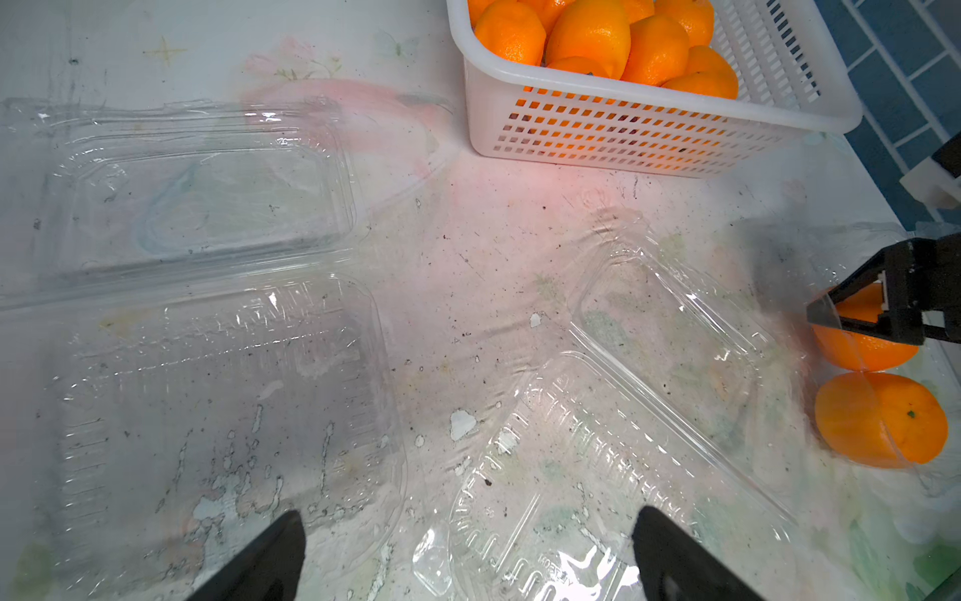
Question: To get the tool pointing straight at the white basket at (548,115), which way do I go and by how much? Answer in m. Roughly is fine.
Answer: right 0.06 m, up 0.10 m

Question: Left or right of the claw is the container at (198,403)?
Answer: left

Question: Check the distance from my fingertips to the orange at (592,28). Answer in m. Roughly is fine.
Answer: about 0.34 m

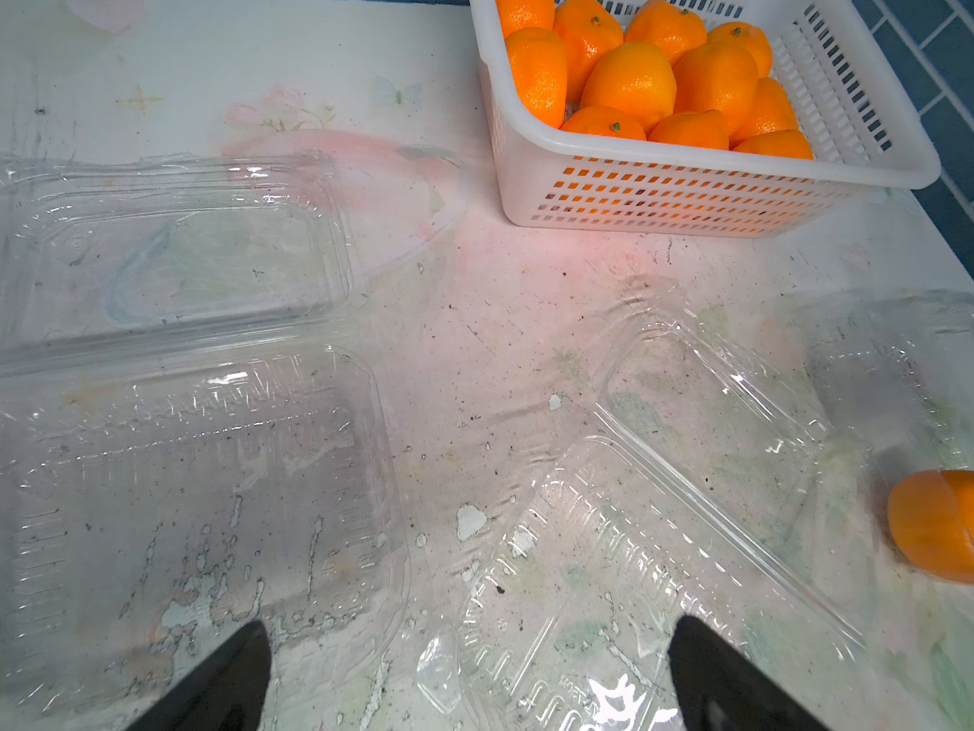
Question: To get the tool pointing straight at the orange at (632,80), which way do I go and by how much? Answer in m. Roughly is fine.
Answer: right 0.12 m, up 0.14 m

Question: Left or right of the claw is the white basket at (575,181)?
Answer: right

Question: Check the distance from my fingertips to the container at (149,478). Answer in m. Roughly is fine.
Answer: about 0.22 m

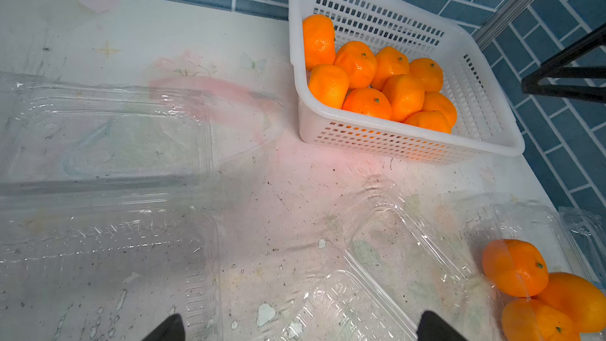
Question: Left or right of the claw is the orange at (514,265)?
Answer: right

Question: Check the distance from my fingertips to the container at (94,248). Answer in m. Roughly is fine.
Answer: about 0.24 m

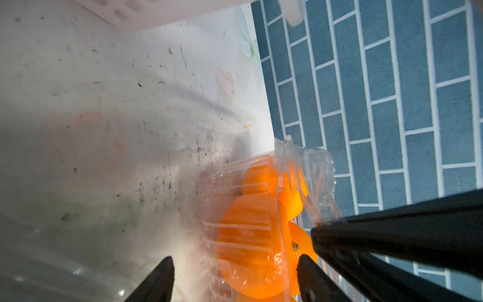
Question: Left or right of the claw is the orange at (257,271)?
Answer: right

